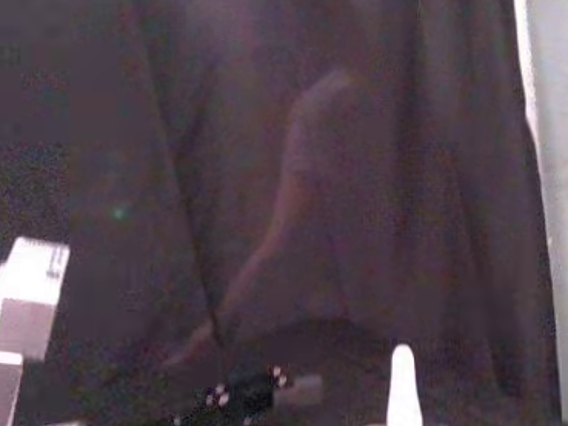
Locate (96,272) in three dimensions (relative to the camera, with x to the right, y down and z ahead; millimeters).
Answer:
(-233, 76, 797)

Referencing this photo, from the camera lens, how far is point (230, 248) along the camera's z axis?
2.784 feet

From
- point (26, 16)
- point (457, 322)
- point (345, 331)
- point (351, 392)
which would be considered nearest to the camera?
point (351, 392)

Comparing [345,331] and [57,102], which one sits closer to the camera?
[57,102]

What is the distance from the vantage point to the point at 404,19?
824 millimetres

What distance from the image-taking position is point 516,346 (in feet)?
2.87

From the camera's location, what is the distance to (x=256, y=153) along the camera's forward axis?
0.83 metres

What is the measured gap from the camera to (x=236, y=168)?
2.719 feet

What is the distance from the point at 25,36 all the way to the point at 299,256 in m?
0.43

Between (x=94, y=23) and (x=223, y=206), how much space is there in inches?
10.69

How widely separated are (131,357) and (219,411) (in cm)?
46.0

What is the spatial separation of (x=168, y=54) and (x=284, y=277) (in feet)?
1.11

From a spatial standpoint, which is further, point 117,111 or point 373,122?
point 373,122

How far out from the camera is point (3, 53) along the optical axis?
72.0cm

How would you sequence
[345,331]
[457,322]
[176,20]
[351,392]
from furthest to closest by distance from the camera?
1. [457,322]
2. [345,331]
3. [176,20]
4. [351,392]

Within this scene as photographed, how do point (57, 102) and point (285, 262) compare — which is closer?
point (57, 102)

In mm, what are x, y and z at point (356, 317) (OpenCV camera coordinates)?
(109, 157, 900)

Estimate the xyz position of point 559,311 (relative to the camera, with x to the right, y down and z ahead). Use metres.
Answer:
(0.417, 0.150, 0.872)

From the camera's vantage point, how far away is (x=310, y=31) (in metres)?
0.81

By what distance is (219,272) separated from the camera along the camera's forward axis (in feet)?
2.79

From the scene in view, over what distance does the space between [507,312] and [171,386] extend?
48.5cm

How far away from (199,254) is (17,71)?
0.31 meters

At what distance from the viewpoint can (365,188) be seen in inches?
34.10
